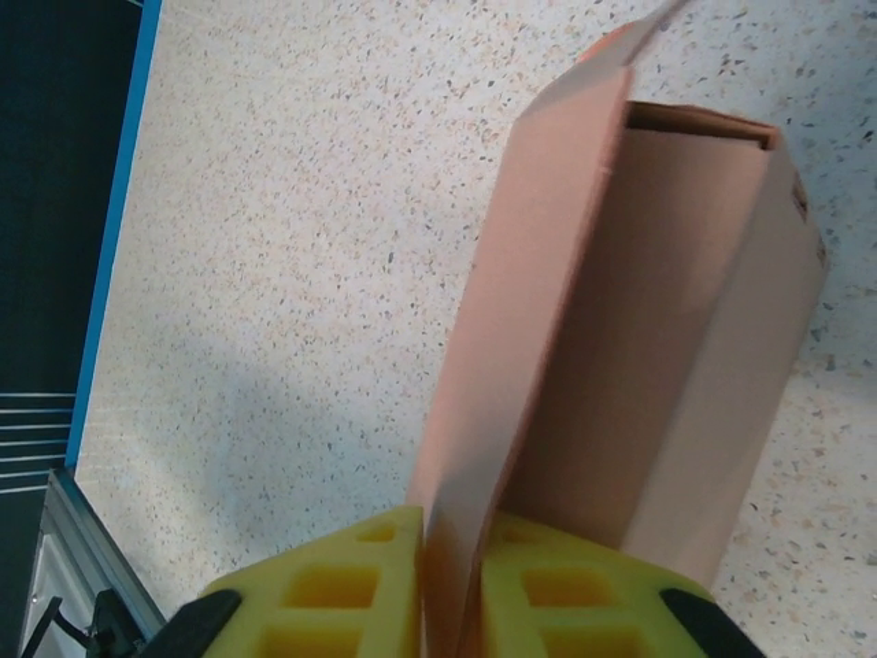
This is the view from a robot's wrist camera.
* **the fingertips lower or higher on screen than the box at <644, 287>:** lower
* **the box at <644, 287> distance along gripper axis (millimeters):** 11
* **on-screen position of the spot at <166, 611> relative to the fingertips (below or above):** below
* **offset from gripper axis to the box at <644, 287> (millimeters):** right 31; up 41
